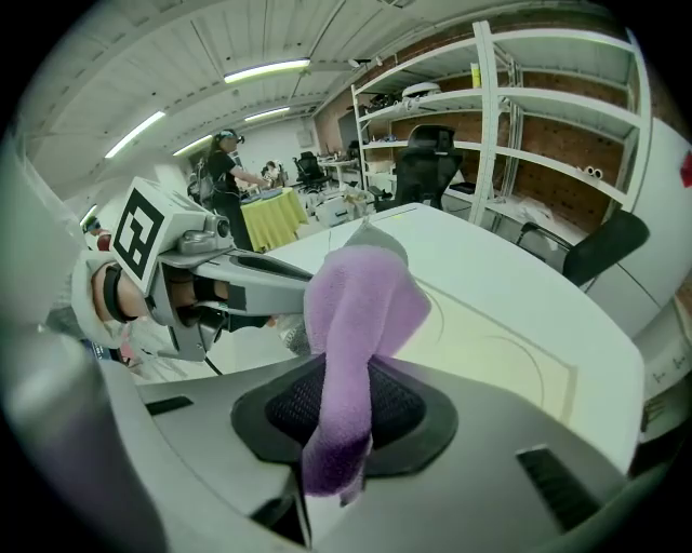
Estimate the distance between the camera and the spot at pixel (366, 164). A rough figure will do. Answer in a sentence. The estimated depth of the spot at pixel (366, 164) from the camera is 247 centimetres.
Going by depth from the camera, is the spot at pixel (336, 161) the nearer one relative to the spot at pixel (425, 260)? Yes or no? No
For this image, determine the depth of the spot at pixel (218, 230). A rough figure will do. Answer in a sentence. The distance from the camera to the spot at pixel (218, 230) comes out to 13 centimetres.
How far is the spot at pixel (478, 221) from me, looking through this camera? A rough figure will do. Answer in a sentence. The spot at pixel (478, 221) sits 113 centimetres from the camera.
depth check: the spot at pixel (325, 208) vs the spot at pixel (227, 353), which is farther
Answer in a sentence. Comparing how far the spot at pixel (325, 208) and the spot at pixel (227, 353) are from the camera, the farther is the spot at pixel (325, 208).
